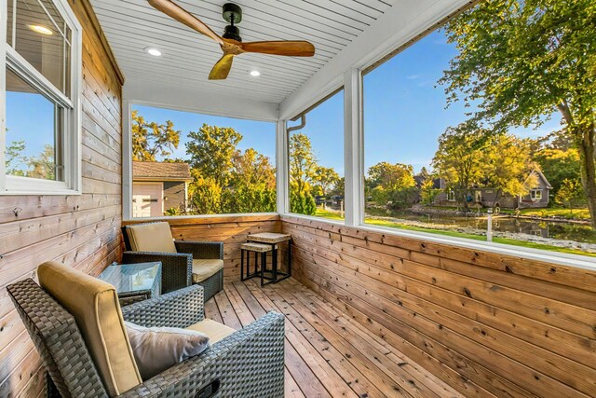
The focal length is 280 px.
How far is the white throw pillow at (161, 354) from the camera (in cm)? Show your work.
Edge pixels: (130, 344), (209, 344)
True span ≈ 28.5 cm
Apparent span = 209 - 130 = 79 px
Distance = focal length · true span / apparent span = 280 · 28.5 / 79 = 101.0 cm
